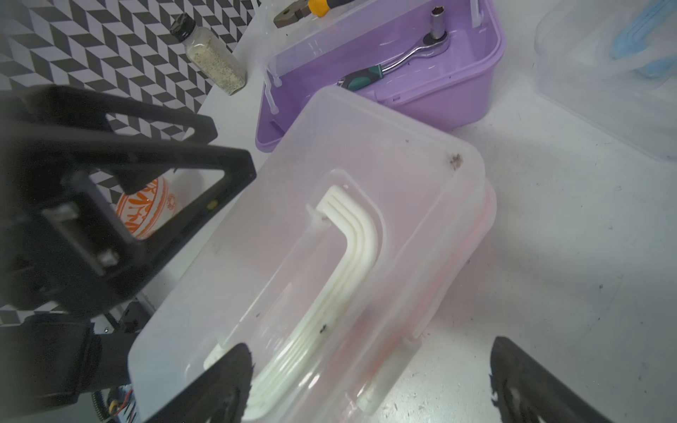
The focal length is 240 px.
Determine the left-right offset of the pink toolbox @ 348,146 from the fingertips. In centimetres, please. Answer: Left: 0.3 centimeters.
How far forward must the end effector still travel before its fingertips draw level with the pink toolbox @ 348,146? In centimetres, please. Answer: 9.0 centimeters.
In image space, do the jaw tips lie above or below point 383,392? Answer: Above.
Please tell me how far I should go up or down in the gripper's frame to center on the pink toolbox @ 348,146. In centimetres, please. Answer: Up: 5.7 centimeters.
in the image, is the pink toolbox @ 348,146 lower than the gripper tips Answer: No.
